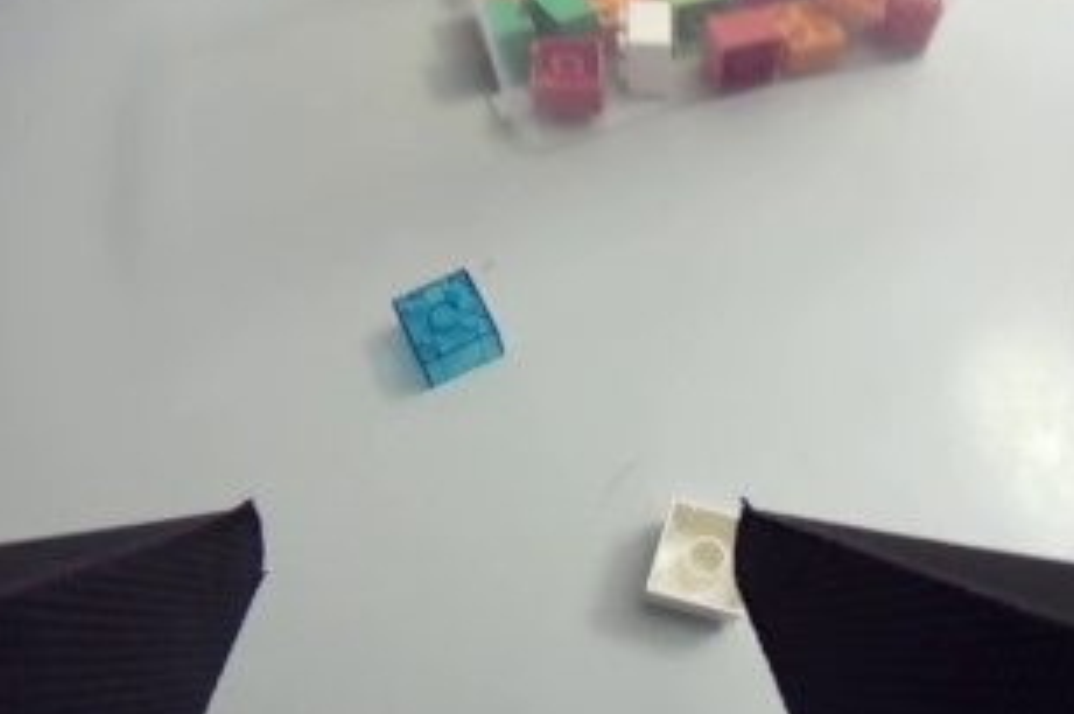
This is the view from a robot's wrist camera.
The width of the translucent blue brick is 0.031 metres.
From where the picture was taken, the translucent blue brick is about 0.289 metres away.
